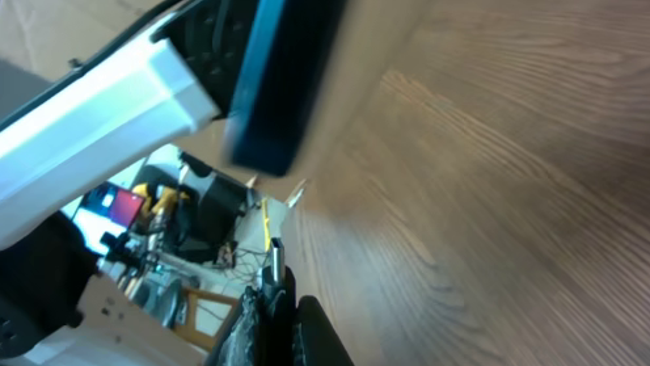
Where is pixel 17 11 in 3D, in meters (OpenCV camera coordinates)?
(-0.539, -0.301, 0.686)

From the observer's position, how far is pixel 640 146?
0.38m

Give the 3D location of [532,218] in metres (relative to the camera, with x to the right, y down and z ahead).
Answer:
(0.202, 0.034, 0.433)

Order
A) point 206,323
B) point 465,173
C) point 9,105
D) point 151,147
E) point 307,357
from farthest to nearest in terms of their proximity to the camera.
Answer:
point 9,105 → point 206,323 → point 465,173 → point 151,147 → point 307,357

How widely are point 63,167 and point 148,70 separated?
8.2 cm

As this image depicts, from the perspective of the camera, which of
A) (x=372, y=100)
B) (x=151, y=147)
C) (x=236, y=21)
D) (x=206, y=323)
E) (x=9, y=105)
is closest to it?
(x=236, y=21)

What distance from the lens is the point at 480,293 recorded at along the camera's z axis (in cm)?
44.4

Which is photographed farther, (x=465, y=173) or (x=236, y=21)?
(x=465, y=173)

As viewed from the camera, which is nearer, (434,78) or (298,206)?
(434,78)

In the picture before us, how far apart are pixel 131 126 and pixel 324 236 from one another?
57.9 centimetres

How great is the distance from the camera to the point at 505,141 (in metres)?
0.51

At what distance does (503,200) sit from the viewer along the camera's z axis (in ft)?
1.55

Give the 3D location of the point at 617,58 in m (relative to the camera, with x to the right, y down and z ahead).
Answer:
(0.287, -0.123, 0.432)

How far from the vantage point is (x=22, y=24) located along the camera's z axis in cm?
69.6

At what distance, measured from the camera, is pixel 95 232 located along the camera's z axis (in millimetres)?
2532

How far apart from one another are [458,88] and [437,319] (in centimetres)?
33.7

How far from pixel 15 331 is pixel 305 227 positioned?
614 millimetres

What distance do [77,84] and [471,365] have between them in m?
0.40

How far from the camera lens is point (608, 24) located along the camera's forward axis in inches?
18.08

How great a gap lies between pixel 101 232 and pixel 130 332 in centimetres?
253.2

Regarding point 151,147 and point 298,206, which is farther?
point 298,206

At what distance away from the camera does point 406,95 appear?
0.76 m

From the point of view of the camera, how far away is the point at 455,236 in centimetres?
50.7
